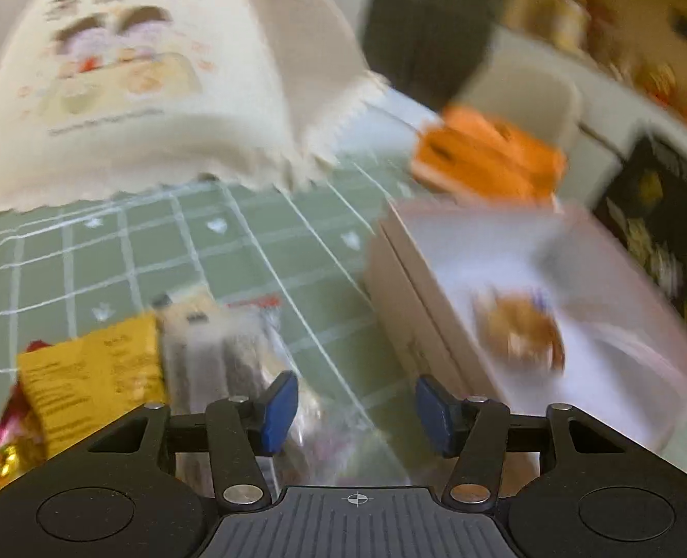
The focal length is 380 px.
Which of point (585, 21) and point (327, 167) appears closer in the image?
point (327, 167)

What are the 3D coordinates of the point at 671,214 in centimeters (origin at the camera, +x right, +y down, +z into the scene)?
(30.3, -6.3, 25.7)

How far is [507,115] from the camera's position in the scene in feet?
3.33

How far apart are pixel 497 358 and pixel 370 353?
0.281 feet

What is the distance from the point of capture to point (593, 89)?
84.7cm

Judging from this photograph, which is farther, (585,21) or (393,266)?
(585,21)

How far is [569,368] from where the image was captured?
0.24 meters

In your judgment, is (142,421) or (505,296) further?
(505,296)

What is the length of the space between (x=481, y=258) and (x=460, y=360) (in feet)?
0.46

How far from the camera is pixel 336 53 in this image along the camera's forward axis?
57.8 cm

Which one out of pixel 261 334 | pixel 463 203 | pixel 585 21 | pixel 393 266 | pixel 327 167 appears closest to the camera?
pixel 261 334

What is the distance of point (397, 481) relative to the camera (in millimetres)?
175

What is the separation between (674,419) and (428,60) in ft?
5.16

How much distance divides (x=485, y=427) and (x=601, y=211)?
13.87 inches

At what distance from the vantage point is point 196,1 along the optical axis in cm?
29.2

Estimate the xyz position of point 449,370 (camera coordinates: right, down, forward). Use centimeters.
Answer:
(5.2, 4.5, 17.9)

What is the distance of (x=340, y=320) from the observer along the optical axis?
246 millimetres

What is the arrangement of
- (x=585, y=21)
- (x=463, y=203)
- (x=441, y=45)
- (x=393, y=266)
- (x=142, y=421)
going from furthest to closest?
(x=441, y=45) → (x=585, y=21) → (x=463, y=203) → (x=393, y=266) → (x=142, y=421)

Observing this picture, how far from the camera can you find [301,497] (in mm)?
61

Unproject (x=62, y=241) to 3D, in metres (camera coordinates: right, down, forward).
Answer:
(-0.229, -0.032, 0.252)

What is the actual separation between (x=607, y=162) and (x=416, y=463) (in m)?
1.08

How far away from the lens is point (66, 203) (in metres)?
0.28

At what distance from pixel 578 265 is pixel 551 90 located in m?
0.91
